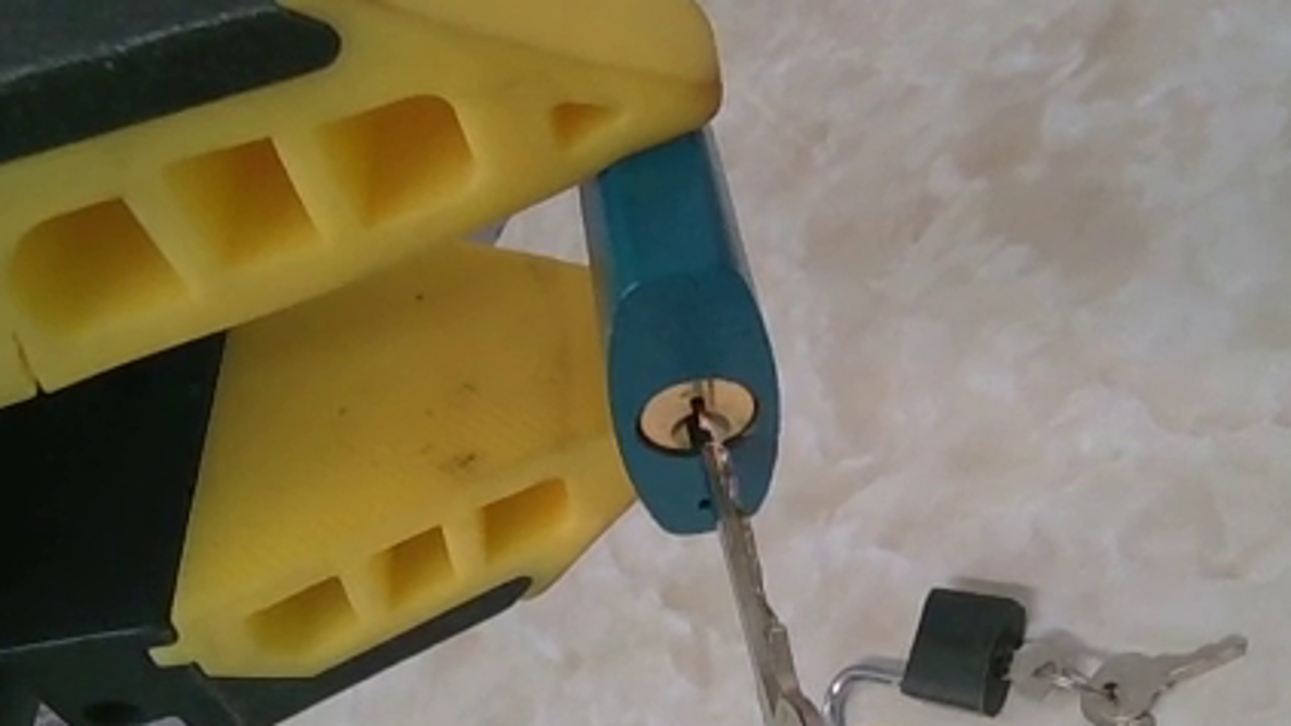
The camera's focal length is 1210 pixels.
Give your best guess for how wide the small black padlock is. Answer in centimeters. Roughly is fine. Return JSON. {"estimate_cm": 3}
Can you tell how far the small black padlock is from the camera, in centimeters? Roughly is fine. Return JSON. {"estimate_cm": 33}
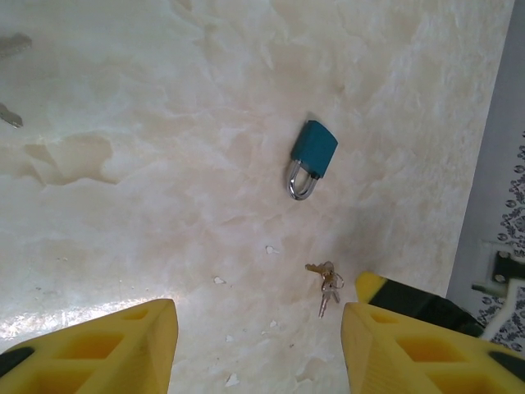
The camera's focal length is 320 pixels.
Can you tell how far the curved chrome shackle is from the camera, in centimeters? Roughly is fine. Return JSON. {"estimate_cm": 28}
